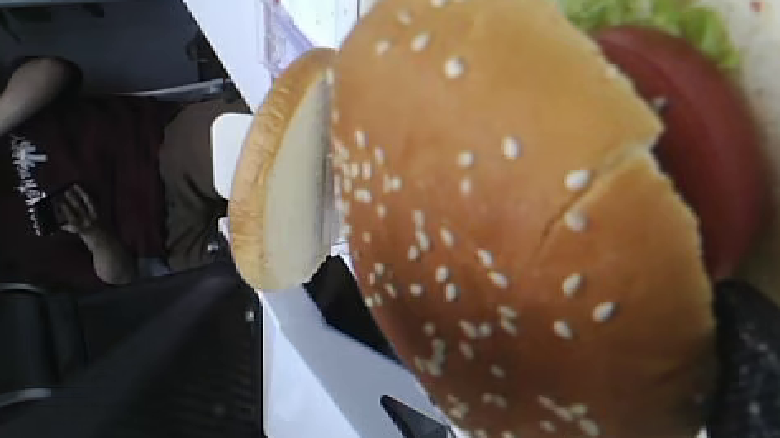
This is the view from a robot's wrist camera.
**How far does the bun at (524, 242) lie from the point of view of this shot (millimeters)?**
About 103mm from the camera.

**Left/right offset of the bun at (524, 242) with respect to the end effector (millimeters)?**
My estimate is 6mm right.

